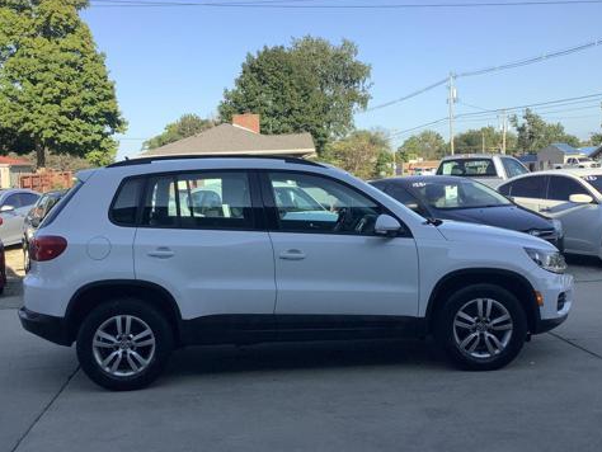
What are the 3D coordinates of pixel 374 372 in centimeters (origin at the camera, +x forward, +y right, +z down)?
(615, 63, 126)

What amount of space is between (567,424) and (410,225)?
1.93m

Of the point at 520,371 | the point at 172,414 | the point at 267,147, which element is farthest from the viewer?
the point at 267,147

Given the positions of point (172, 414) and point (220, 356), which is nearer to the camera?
point (172, 414)

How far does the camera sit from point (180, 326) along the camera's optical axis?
18.6 feet

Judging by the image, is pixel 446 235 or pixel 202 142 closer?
pixel 446 235

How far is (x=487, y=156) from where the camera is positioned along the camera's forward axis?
60.3 ft

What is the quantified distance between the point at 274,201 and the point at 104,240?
1398mm

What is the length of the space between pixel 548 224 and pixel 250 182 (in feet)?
20.0

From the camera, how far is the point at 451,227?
6.06 meters

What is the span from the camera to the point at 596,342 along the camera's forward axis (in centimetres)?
705

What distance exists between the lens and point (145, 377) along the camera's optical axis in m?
5.70

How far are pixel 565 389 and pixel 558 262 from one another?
1.16 m

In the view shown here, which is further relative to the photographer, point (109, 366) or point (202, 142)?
point (202, 142)

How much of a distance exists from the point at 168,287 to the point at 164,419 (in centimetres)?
104

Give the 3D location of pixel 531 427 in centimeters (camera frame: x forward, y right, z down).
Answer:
(483, 155, 135)

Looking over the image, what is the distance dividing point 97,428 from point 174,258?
4.61 ft

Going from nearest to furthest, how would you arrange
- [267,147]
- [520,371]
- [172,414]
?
[172,414], [520,371], [267,147]

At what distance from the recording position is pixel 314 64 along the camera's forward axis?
2876 inches

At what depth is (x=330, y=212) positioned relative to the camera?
590 centimetres

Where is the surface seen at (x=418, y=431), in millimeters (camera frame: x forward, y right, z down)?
(4790, 786, 1375)

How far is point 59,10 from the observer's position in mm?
42631

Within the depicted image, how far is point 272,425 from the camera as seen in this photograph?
4925 mm
